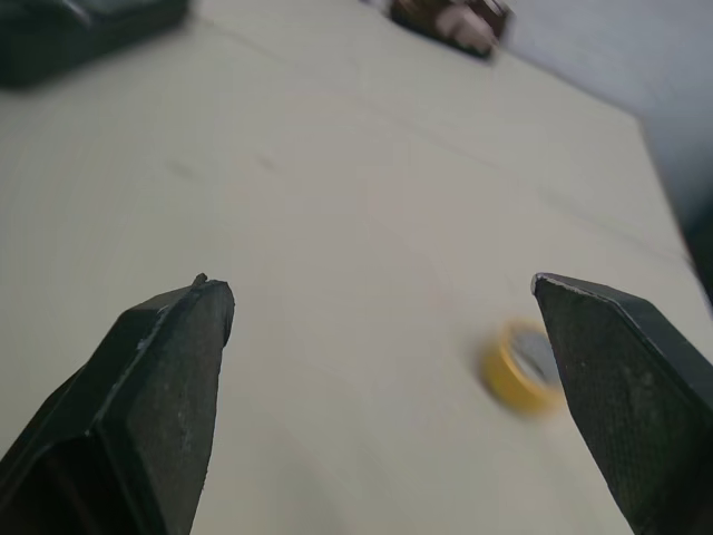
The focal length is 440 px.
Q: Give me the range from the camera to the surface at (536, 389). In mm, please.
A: 191
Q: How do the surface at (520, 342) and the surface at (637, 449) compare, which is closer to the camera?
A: surface at (637, 449)
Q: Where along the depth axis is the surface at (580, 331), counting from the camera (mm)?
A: 80
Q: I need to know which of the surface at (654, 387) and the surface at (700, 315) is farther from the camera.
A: surface at (700, 315)
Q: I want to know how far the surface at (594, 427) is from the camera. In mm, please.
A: 76
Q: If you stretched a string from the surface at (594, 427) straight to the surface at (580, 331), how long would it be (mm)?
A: 17
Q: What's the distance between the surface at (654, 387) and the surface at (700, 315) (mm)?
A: 328
